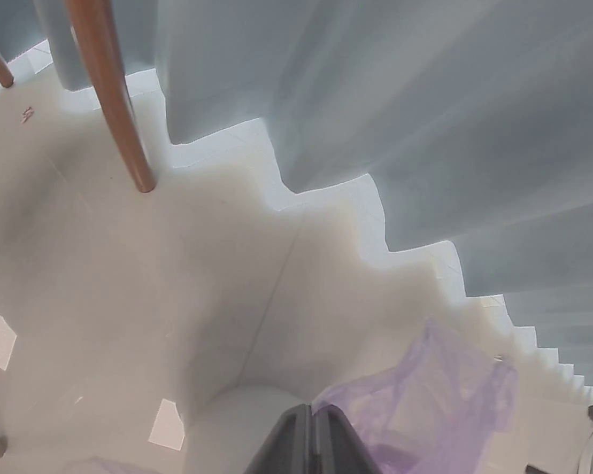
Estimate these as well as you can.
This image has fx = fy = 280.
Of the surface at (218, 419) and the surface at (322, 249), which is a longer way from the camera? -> The surface at (322, 249), by depth.
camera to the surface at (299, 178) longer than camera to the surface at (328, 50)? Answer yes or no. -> Yes
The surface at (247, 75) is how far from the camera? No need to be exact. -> The surface at (247, 75) sits about 30 cm away.
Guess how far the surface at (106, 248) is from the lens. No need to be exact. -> The depth is 32 cm.
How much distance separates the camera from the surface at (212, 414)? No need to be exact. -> 30 cm or so.
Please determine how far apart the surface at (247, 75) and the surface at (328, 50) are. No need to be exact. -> They're about 10 cm apart.
